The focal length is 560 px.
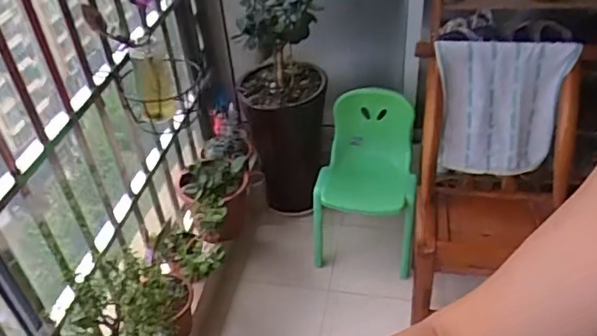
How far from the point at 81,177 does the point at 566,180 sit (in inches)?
47.89

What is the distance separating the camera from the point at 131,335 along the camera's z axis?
108.8cm

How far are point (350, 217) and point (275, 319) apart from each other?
45.7cm

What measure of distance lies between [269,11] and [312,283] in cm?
85.3

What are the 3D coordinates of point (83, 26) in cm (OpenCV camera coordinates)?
(-45.9, -30.2, 118.0)

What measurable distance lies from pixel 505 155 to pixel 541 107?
0.494ft

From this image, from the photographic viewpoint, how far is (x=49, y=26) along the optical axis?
1.057 m

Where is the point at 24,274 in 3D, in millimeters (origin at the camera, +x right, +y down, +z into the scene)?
(-546, 212, 1090)

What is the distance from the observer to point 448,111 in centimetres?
155.6

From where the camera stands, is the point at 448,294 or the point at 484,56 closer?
the point at 484,56

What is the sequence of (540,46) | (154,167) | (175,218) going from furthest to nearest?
(175,218)
(154,167)
(540,46)

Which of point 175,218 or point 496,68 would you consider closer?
point 496,68

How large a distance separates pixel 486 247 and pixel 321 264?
0.598 metres

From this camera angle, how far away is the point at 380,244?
74.40 inches

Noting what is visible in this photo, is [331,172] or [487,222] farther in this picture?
[331,172]

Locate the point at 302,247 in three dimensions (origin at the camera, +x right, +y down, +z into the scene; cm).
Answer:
(1.3, 27.8, 194.4)

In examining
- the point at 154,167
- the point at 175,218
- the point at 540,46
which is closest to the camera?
the point at 540,46

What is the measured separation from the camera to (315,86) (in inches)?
72.08

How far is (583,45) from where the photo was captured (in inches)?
56.32

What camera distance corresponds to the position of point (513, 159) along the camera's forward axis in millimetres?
1516

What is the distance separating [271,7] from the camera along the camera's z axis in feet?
5.477

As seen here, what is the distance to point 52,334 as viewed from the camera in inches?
45.06

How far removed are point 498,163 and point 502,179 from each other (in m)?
0.102
